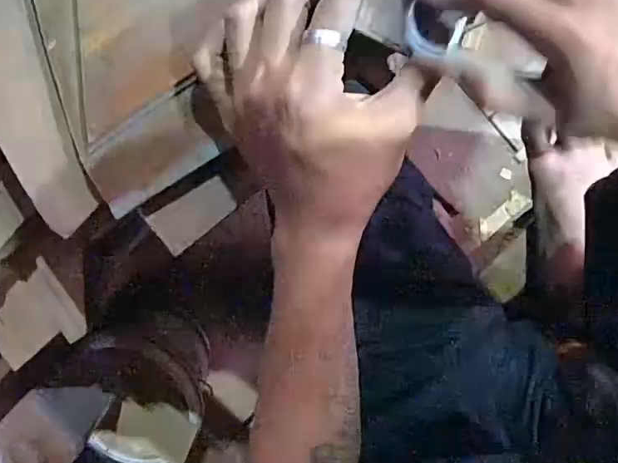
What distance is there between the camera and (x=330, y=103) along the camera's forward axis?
226mm

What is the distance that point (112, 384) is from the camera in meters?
0.746

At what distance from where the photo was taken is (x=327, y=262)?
27.4 cm

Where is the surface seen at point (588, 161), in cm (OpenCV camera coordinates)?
(26.4, -6.4, 43.2)

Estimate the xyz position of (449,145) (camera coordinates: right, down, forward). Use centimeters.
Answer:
(27.3, -16.7, 96.1)

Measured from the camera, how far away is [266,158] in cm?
26.0

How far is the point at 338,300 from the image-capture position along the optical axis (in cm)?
28.9

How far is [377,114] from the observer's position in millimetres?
242

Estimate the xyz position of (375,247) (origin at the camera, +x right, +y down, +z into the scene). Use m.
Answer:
(0.056, 0.014, 0.433)

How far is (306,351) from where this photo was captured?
0.295 m

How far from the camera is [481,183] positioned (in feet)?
3.198

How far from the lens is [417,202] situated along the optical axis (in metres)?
0.444
